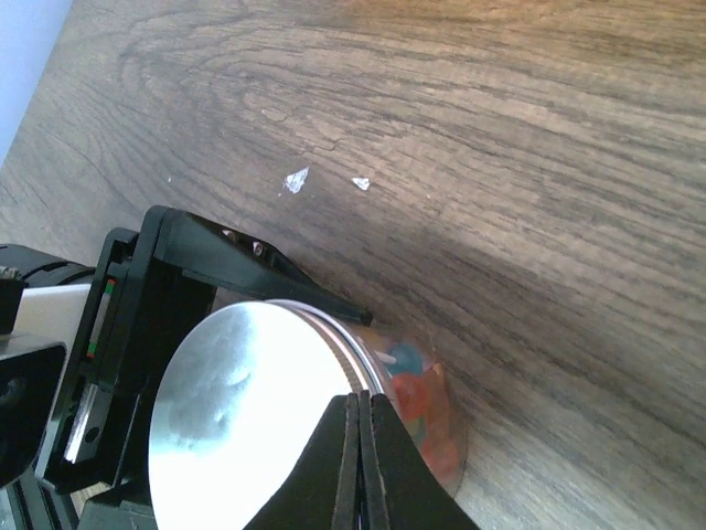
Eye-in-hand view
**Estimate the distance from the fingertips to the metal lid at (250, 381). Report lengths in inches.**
1.5in

